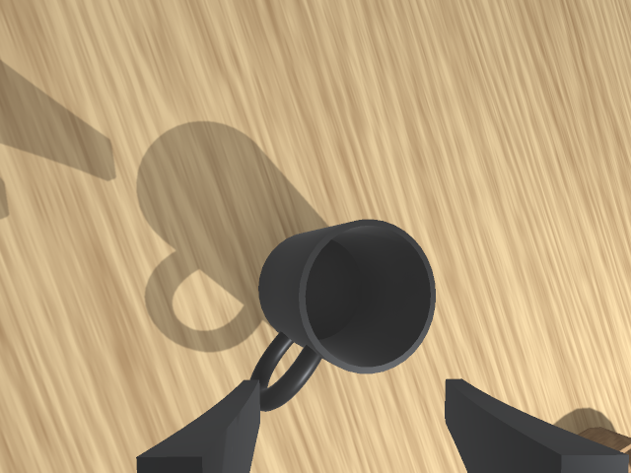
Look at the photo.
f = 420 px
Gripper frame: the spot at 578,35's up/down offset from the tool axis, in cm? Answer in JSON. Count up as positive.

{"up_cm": 21.1}

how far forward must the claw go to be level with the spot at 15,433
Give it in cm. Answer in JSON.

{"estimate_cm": 5.8}

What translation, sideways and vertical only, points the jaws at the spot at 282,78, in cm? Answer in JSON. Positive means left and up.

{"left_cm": 3.5, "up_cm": 14.5}

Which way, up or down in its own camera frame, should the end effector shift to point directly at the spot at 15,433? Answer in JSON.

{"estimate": "down"}

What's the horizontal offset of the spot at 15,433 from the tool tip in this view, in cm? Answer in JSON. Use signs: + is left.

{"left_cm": 15.9}

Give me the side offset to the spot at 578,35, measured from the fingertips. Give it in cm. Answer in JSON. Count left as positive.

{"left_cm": -21.2}

